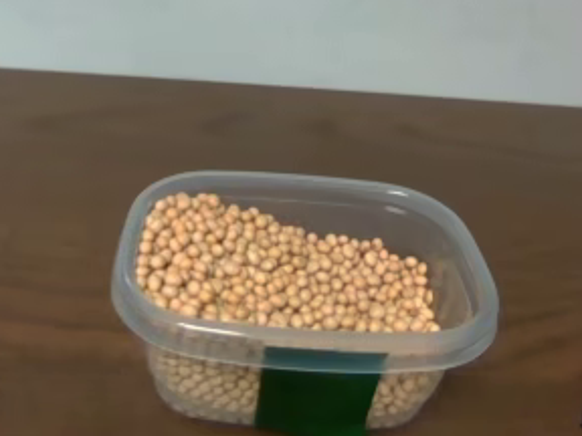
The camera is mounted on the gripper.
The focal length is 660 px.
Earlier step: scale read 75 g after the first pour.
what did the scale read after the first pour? The scale read 75 g after the first pour.
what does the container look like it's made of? It looks like clear, translucent plastic.
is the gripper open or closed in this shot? Can't tell, gripper isn't visible
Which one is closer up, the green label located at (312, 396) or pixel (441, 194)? The green label located at (312, 396).
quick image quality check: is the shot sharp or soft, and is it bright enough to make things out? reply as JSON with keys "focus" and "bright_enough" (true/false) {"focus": "soft", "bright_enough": true}
